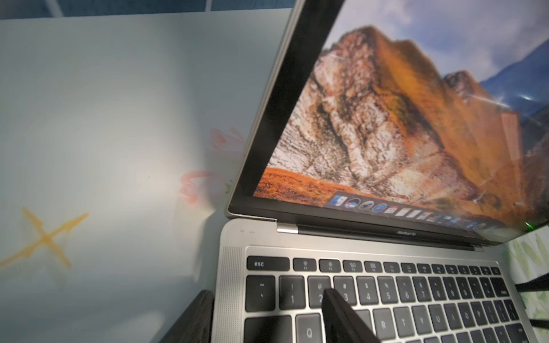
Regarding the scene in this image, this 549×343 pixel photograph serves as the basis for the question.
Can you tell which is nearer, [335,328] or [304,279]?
[335,328]

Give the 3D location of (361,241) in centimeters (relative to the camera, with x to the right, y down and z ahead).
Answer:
(6.9, 4.0, 14.2)

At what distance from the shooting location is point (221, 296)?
0.306 ft

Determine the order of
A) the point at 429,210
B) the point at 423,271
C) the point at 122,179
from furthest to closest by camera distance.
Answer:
1. the point at 423,271
2. the point at 429,210
3. the point at 122,179

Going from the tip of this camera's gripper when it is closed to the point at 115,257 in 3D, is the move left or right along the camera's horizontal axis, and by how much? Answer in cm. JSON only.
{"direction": "left", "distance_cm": 7.0}

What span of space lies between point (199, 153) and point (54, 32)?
0.110 m

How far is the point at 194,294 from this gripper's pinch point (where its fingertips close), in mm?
37

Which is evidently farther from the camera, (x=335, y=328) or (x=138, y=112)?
(x=138, y=112)

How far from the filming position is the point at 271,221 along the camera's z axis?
12.0cm

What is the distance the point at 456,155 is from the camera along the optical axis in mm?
93

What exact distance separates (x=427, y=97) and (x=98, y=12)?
20.8 centimetres

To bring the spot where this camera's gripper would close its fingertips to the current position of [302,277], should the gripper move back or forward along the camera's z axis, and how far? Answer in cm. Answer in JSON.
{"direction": "forward", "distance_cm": 1.8}

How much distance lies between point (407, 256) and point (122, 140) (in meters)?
0.213

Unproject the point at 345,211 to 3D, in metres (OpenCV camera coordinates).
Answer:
(0.049, 0.017, 0.122)

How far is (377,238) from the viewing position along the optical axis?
149 mm

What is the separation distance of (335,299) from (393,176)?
6.5 centimetres

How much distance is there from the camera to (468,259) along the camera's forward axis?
0.182 meters

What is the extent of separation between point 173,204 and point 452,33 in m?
0.127

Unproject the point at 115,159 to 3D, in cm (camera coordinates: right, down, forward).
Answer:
(-8.1, -1.2, 10.2)

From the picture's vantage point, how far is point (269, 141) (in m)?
0.079

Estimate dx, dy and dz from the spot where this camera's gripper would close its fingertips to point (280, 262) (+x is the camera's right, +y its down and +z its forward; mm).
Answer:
(7, -8, 16)

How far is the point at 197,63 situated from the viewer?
14.8 cm

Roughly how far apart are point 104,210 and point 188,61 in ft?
0.372

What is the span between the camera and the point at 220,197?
11.7cm

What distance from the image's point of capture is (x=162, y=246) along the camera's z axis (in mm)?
96

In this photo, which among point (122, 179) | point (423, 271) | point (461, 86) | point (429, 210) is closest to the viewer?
point (461, 86)

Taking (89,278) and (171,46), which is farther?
(171,46)
